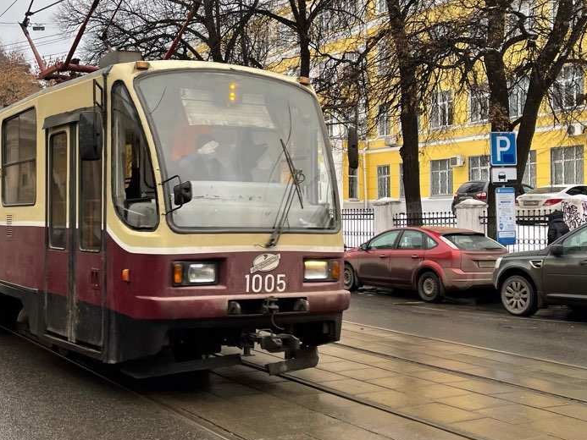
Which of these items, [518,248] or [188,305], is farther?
[518,248]

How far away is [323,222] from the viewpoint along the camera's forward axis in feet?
25.3

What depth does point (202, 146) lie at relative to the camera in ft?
23.5

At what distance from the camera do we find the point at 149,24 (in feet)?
81.0

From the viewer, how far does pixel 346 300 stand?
25.7ft

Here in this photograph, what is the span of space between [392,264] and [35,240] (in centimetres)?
1006

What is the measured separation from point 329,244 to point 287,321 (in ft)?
2.68

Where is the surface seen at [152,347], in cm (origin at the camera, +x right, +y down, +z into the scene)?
(-115, 104, 681)

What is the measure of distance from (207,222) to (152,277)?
0.65 metres

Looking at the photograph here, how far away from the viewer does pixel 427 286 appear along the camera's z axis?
16804 mm

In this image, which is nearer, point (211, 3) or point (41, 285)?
point (41, 285)

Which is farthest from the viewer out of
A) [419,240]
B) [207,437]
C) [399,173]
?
[399,173]

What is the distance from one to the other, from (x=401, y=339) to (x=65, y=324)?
15.9ft

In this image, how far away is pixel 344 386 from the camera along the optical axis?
26.4 feet

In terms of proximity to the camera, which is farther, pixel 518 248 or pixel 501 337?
pixel 518 248

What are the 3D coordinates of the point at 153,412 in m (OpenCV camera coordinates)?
(-1.15, 1.58, 6.87)

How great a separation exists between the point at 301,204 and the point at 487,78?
1443cm

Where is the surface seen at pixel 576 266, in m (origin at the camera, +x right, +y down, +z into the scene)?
(4.28, 0.71, 13.43)

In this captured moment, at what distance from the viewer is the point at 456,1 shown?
21.1 m

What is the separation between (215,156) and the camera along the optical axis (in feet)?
23.7

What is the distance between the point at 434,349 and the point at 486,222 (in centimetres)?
1353

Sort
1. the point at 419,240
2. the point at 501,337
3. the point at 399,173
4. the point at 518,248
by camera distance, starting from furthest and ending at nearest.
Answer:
1. the point at 399,173
2. the point at 518,248
3. the point at 419,240
4. the point at 501,337

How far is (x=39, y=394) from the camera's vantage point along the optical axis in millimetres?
7457
